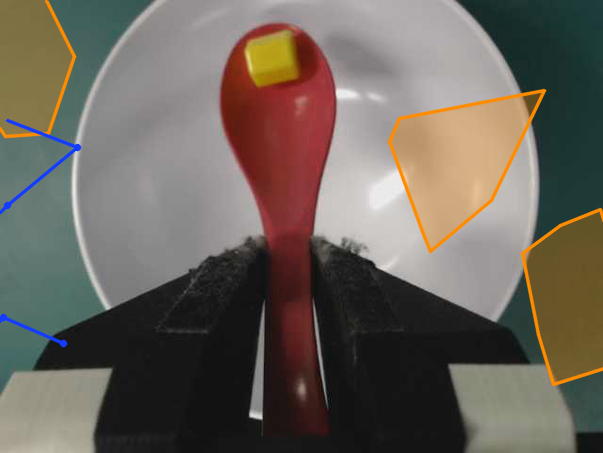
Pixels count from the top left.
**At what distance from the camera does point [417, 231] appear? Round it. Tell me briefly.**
Around 24cm.

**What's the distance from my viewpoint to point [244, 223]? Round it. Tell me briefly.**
About 25cm.

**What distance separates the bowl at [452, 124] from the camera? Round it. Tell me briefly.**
Around 22cm.

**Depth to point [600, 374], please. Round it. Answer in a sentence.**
Its depth is about 24cm.

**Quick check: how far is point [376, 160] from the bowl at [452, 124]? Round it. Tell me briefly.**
Around 4cm.

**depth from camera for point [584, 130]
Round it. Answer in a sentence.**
Its depth is about 24cm.

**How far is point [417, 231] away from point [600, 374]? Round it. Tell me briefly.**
Around 9cm, point to point.

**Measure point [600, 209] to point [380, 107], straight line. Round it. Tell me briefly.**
Around 10cm, point to point.

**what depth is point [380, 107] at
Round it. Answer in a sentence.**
Point [380, 107] sits about 24cm away.

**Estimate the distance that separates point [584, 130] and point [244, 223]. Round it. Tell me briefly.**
Best guess: 14cm.

